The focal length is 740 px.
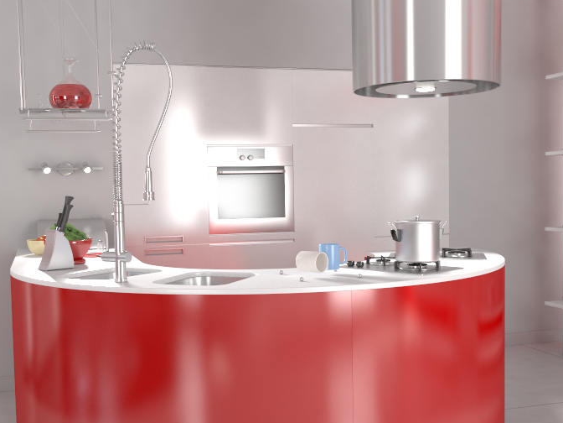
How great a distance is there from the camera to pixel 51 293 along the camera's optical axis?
288 centimetres

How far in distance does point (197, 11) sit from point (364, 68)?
6.63ft

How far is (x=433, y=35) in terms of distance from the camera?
302 centimetres

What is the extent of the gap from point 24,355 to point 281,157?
2.46 meters

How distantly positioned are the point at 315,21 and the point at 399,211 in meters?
1.45

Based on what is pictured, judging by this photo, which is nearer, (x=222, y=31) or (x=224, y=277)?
(x=224, y=277)

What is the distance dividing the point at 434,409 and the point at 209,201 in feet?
8.18

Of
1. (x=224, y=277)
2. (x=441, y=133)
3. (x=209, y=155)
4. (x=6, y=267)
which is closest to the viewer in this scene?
(x=224, y=277)

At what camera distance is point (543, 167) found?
5.72 meters

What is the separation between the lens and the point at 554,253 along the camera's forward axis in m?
5.77

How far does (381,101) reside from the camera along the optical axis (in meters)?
5.29

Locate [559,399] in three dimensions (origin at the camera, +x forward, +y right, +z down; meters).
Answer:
(4.21, 1.57, 1.06)

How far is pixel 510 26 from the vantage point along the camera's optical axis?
5.59 m

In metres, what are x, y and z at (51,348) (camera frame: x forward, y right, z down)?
(2.90, -0.91, 0.54)

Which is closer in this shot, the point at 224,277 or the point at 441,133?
the point at 224,277

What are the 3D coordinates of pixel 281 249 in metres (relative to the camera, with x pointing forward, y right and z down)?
(5.09, 0.00, 0.26)

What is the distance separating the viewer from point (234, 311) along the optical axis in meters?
2.59

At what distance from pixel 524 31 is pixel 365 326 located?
12.3 ft

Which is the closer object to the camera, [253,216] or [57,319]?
[57,319]

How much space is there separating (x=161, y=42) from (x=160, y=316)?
2636 mm

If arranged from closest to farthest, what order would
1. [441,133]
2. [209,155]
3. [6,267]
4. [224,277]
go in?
[224,277], [6,267], [209,155], [441,133]

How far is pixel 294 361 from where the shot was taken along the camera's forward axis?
8.56 feet

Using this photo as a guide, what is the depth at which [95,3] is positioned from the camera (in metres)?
4.48
